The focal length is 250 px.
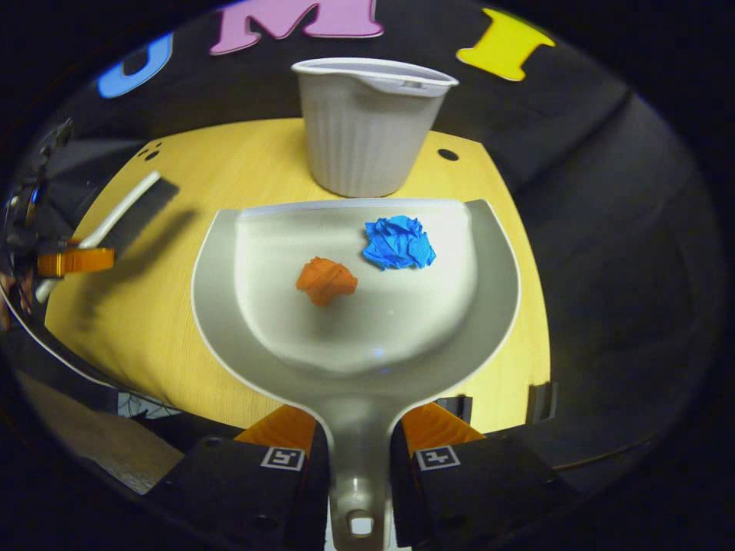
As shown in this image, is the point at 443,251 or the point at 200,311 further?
the point at 443,251

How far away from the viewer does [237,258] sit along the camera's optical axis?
17.8cm

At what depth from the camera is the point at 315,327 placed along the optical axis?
0.17 meters

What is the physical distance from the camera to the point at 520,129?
0.43 meters

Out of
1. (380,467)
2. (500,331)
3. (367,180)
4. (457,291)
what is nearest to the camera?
(380,467)

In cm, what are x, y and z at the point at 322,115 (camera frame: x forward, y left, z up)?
(23.4, 5.1, 21.9)

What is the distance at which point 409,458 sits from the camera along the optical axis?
0.220 ft

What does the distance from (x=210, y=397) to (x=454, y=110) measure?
2.559ft

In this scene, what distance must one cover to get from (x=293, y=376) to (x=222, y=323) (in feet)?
0.20

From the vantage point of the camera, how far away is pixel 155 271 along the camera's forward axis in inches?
11.32

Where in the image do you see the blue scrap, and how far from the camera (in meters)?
(400, 242), 0.180 meters

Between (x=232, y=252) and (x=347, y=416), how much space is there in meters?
0.16

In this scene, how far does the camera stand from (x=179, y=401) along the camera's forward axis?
21.1 cm

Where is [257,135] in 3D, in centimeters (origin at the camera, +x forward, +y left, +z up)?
(45.9, 26.0, 38.9)

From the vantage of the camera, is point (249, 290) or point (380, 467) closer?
point (380, 467)

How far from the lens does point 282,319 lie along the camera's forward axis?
167 mm

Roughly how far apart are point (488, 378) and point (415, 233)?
242 mm

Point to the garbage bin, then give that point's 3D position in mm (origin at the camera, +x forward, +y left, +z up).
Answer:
[368,130], at (243, -3, 194)

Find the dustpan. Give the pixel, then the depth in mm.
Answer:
(357,348), 160 mm

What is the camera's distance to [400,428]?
0.09 metres
